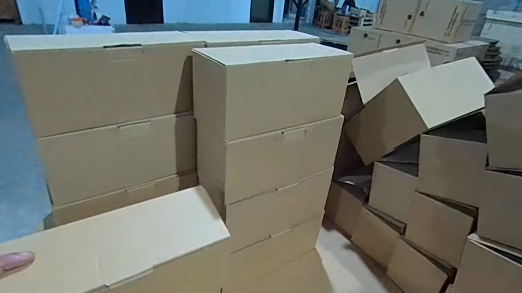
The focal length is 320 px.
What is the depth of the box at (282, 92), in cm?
44.5
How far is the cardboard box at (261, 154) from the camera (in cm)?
49.1
